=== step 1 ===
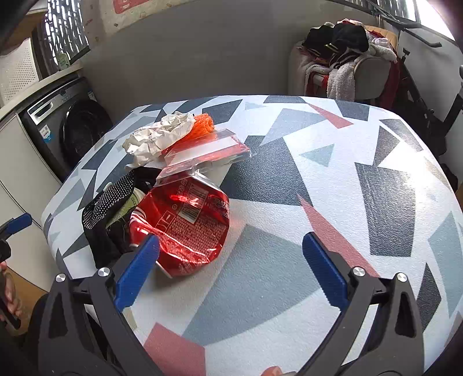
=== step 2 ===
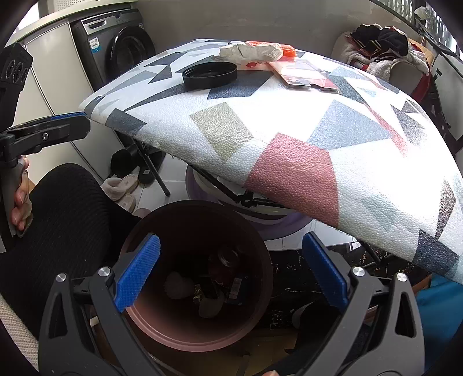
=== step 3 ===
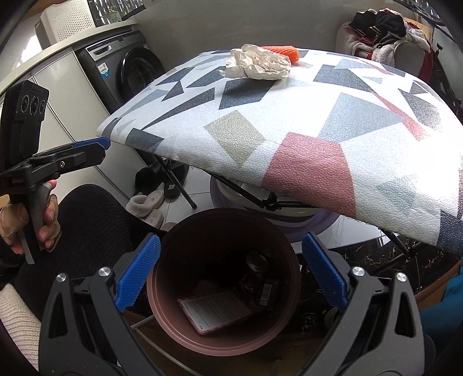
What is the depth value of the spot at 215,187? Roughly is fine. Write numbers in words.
fifty-six centimetres
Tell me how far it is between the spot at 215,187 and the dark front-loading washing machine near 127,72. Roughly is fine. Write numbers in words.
eighty-six centimetres
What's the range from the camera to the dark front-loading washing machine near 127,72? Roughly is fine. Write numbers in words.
seventy-three centimetres
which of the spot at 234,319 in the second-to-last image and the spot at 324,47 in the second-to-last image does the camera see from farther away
the spot at 324,47 in the second-to-last image
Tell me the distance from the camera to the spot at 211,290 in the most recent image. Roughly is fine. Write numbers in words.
thirty-nine centimetres
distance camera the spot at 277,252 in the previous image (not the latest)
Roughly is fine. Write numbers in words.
fifty-seven centimetres
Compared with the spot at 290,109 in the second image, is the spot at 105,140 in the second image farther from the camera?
yes
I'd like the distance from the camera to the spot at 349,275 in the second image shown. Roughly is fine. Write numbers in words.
six centimetres
